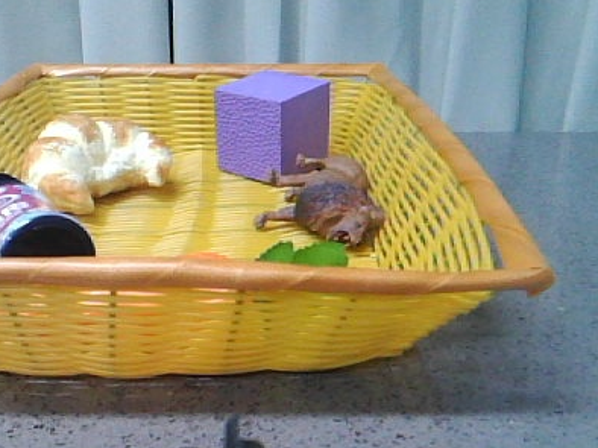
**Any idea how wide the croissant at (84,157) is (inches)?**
2.1 in.

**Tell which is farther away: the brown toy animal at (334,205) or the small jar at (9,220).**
The brown toy animal.

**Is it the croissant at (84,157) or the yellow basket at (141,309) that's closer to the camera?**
The yellow basket.

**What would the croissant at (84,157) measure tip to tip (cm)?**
9.6 cm.

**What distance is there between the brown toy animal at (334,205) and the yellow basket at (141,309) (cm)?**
19.4 cm.

